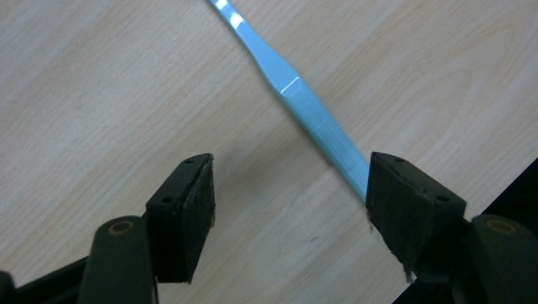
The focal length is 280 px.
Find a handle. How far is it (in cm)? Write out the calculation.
Position in the image: (305, 110)
Edge pixels: (283, 103), (307, 84)
Size in pixels = √((307 − 283)² + (103 − 84)²) = 31 px
Real size ≈ 1.3 cm
Distance = focal length × real size / size in pixels = 280 × 1.3 / 31 = 11.7 cm
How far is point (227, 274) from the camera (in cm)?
13.1
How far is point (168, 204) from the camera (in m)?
0.065
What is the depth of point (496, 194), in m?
0.147
